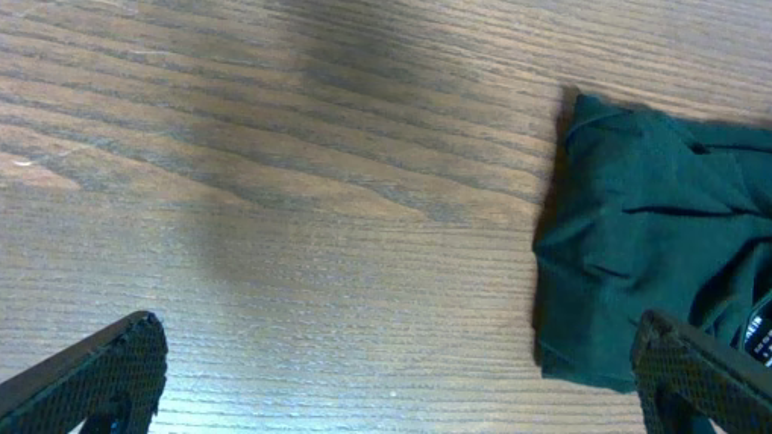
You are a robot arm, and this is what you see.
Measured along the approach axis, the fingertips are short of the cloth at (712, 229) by 17.1 cm.
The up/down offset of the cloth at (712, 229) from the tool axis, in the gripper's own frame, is 9.0 cm down.
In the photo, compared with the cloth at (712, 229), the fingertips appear lower.
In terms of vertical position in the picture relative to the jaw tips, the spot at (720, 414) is further down.
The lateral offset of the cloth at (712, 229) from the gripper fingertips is 19.0 cm to the right.
